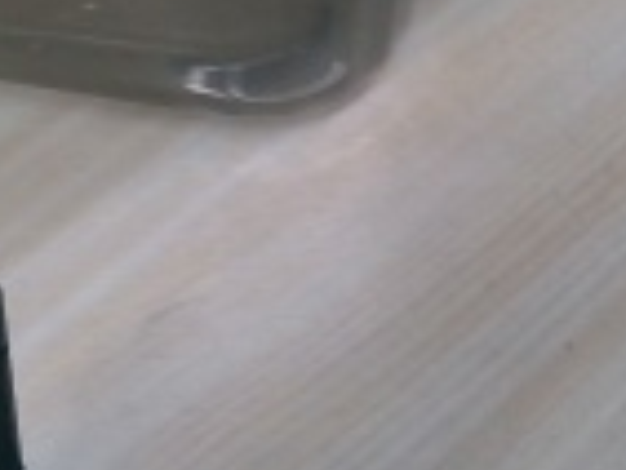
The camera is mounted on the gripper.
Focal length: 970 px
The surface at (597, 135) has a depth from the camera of 17.1 cm.
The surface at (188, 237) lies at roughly 15.9 cm from the camera.
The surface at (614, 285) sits 15.3 cm from the camera.
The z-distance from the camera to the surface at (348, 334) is 14.8 cm.
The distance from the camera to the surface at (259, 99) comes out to 17.6 cm.
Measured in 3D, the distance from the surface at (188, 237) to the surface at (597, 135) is 7.4 cm.
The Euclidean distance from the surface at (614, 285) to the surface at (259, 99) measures 7.0 cm.
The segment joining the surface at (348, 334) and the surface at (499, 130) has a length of 4.9 cm.
